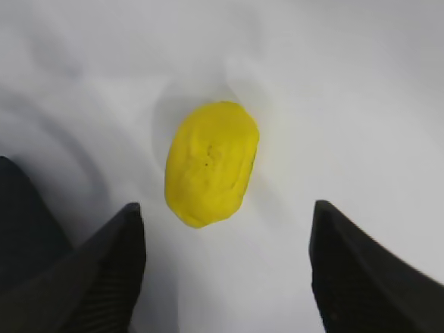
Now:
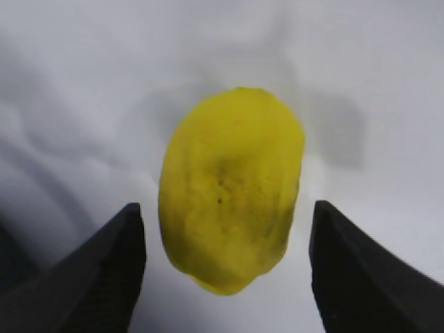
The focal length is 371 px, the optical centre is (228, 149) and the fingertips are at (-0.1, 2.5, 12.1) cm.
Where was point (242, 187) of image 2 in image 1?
[220, 157]
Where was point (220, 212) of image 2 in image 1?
[205, 171]
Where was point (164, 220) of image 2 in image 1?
[169, 171]
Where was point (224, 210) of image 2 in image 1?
[208, 170]
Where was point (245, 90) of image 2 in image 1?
[226, 103]
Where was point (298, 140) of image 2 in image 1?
[255, 134]
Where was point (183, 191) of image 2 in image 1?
[184, 157]
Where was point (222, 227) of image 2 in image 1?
[205, 180]
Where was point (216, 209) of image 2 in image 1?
[203, 169]
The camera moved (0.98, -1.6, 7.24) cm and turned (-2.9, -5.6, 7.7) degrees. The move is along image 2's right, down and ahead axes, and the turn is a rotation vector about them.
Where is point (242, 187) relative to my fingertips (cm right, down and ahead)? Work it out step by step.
Match in image 1: (220, 157)
Lens distortion: small
Without the rotation = (220, 157) rotated by (2.9, 5.6, -7.7) degrees = (256, 137)
Shift in y = 137 - 187 = -50 px
Pixels from centre = 137 - 149 = -12 px
Depth = (focal length · move down - pixels from centre · move ahead) / shift = (371 · (-1.6) - (-12) · 7.24) / (-50) = (-593.6 - (-86.88)) / (-50) = -506.72 / (-50) = 10.1 cm
Right of the camera = (x - centre x) · depth / focal length = (242 - 228) · 10.1 / 371 = 0.4 cm
Down from the camera = (y - centre y) · depth / focal length = (187 - 149) · 10.1 / 371 = 1.0 cm
Offset = (right, down, depth) - fingertips = (0.4, 1.0, 10.1) - (-0.1, 2.5, 12.1) = (0.5, -1.5, -2.0) cm
Between the fingers? no
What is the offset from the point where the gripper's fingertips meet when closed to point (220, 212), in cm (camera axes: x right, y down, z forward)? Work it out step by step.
Match in image 1: (205, 171)
Lens distortion: small
Without the rotation = (205, 171) rotated by (2.9, 5.6, -7.7) degrees = (243, 153)
Shift in y = 153 - 212 = -59 px
Pixels from centre = 153 - 149 = 4 px
Depth = (focal length · move down - pixels from centre · move ahead) / shift = (371 · (-1.6) - 4 · 7.24) / (-59) = (-593.6 - 28.96) / (-59) = -622.56 / (-59) = 10.6 cm
Right of the camera = (x - centre x) · depth / focal length = (220 - 228) · 10.6 / 371 = -0.2 cm
Down from the camera = (y - centre y) · depth / focal length = (212 - 149) · 10.6 / 371 = 1.8 cm
Offset = (right, down, depth) - fingertips = (-0.2, 1.8, 10.6) - (-0.1, 2.5, 12.1) = (-0.1, -0.7, -1.5) cm
Between the fingers? maybe
